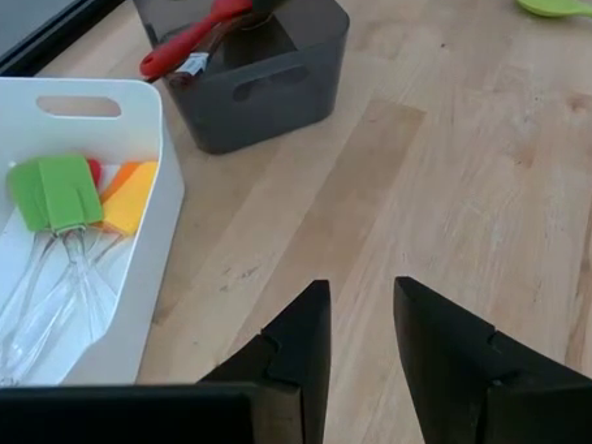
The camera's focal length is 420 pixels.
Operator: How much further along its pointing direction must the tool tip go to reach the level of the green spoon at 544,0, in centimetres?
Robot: 37.6 cm
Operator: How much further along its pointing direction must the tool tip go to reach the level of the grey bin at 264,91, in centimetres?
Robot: 22.0 cm
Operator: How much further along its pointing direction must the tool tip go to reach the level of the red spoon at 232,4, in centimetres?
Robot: 30.9 cm
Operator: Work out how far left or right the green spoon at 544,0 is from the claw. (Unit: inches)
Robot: 8.5 in right
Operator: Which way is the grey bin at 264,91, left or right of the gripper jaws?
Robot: left
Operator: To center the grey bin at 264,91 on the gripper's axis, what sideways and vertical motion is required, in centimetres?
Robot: 5.0 cm left, 3.8 cm up
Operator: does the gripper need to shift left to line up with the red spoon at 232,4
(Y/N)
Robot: Y
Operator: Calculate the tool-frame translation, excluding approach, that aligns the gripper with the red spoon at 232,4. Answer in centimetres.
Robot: 8.6 cm left, 10.7 cm up
